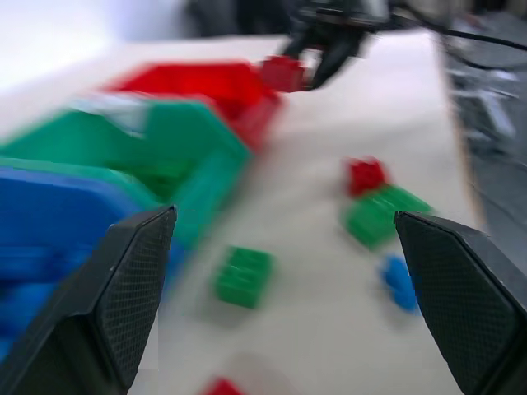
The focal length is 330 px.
[request] In this gripper camera view, is the red square block @ (366, 174) too wide to fit between fingers that open to 50 millimetres? Return JSON.
[reply] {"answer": false}
[request] Tell me whether the red square block @ (366, 174) needs to go down or up in the image to reach the small blue block @ (396, 276). Return JSON.
[reply] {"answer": "down"}
[request] In which direction, left or right, would the small blue block @ (396, 276) need to slide to be horizontally centred in this wrist-camera image? Return JSON.
[reply] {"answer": "left"}
